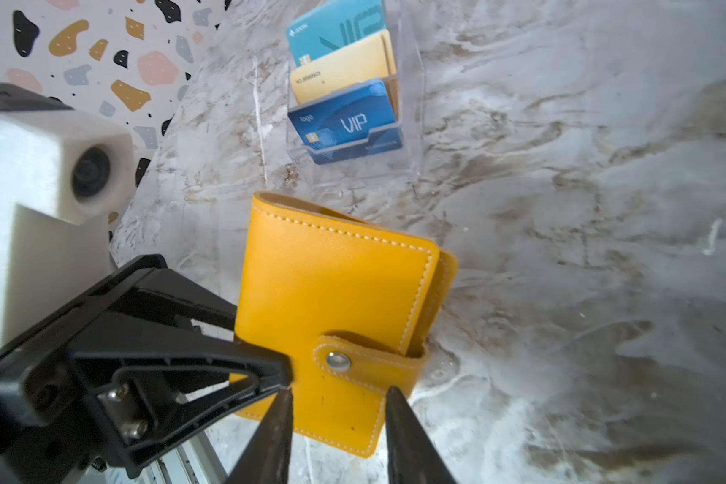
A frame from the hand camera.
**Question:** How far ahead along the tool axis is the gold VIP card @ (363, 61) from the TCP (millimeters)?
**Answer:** approx. 184 mm

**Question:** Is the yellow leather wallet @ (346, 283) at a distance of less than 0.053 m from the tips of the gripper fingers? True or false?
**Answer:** true

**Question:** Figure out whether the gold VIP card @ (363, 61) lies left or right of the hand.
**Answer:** right

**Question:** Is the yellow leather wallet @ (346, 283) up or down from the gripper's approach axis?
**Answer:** up

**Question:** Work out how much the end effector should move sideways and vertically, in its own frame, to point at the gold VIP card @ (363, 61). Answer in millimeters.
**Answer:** right by 21 mm, up by 104 mm

